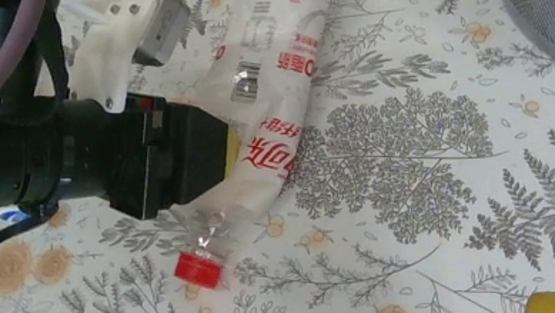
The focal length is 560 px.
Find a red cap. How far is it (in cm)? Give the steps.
Position in the image: (197, 270)
Endpoints: (177, 263), (220, 278)
Apparent size = sqrt((220 - 177)^2 + (278 - 263)^2) = 46 px
Physical size: about 2.9 cm
Distance from the camera = focal length * physical size / apparent size = 560 * 2.9 / 46 = 35.3 cm
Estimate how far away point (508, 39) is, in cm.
38.0
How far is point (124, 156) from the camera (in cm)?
31.0
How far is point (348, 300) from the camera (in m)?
0.34
